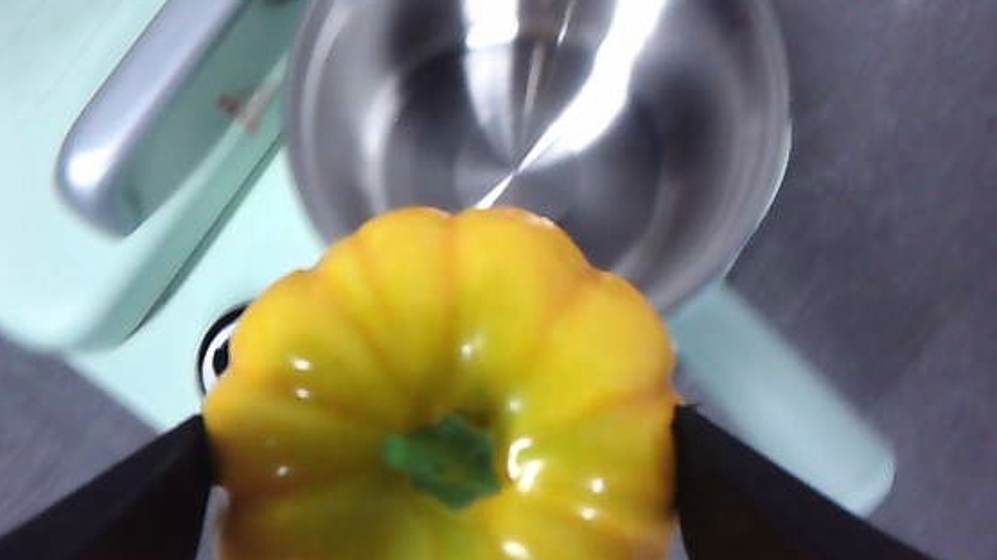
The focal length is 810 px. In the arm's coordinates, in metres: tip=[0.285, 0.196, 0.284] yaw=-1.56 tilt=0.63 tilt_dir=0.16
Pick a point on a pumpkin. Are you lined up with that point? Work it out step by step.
Pumpkin: at (442, 437)
Going straight down, the gripper lands at: (444, 439)
Offset right in the image ~ 0.001 m
Offset up in the image ~ 0.000 m
Image right, in the arm's axes = (cos(yaw), sin(yaw)) = (cos(-1.56), sin(-1.56)) = (0.011, -1.000)
Image up, in the arm's axes = (-sin(yaw), cos(yaw)) = (1.000, 0.011)
Move = offset right * image right + offset up * image up = 0.001 * (0.011, -1.000) + 0.000 * (1.000, 0.011) = (0.000, -0.001) m
New position = tip + move = (0.285, 0.196) + (0.000, -0.001) = (0.285, 0.195) m
Distance to move = sqrt(0.000**2 + (-0.001)**2) = 0.001 m
Lined up (within 0.02 m)? 0.001 < 0.02, so yes
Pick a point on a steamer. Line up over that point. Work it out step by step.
Steamer: at (541, 69)
Going straight down, the gripper lands at: (444, 439)
Offset right in the image ~ 0.022 m
Offset up in the image ~ 0.149 m
Image right, in the arm's axes = (cos(yaw), sin(yaw)) = (cos(-1.56), sin(-1.56)) = (0.011, -1.000)
Image up, in the arm's axes = (-sin(yaw), cos(yaw)) = (1.000, 0.011)
Move = offset right * image right + offset up * image up = 0.022 * (0.011, -1.000) + 0.149 * (1.000, 0.011) = (0.149, -0.020) m
New position = tip + move = (0.285, 0.196) + (0.149, -0.020) = (0.434, 0.176) m
Distance to move = sqrt(0.149**2 + (-0.020)**2) = 0.150 m
Lined up before moving (within 0.02 m)? 0.150 >= 0.02, so no
